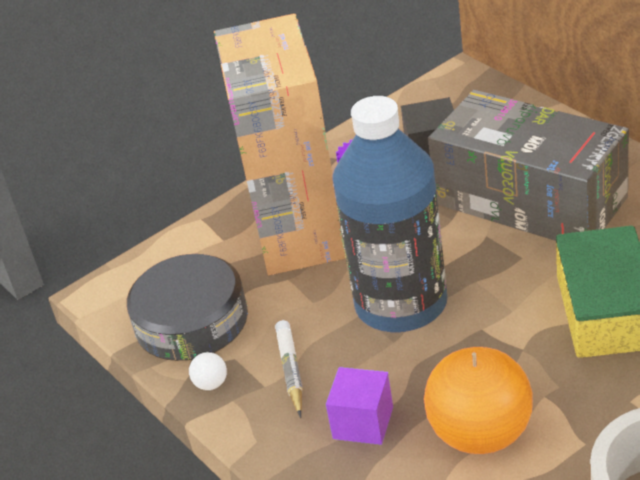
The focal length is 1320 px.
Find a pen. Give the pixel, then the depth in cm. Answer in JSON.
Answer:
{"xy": [290, 364], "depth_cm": 91.4}

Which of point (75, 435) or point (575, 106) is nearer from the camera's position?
point (575, 106)

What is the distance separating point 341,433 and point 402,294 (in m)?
0.11

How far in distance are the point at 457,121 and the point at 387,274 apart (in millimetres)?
167

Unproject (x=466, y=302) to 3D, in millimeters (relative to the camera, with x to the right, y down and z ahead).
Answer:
(106, 45, 951)

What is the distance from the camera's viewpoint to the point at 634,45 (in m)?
1.01

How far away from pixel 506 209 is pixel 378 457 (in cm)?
24.2

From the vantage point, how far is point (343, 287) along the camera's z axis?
0.98m

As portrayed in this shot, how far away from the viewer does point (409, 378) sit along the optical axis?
0.90 m

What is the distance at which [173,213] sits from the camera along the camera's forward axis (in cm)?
229.7

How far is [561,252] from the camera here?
3.008 feet

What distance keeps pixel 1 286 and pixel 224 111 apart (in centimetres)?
56.9

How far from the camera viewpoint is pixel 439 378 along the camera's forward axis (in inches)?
32.34

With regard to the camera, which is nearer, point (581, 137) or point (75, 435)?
point (581, 137)

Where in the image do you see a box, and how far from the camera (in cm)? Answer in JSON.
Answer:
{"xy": [282, 142], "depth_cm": 93.0}

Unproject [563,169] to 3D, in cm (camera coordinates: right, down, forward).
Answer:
(17.5, -5.1, 94.6)

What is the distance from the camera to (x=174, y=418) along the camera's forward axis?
91.0 centimetres

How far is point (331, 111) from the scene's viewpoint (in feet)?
8.10
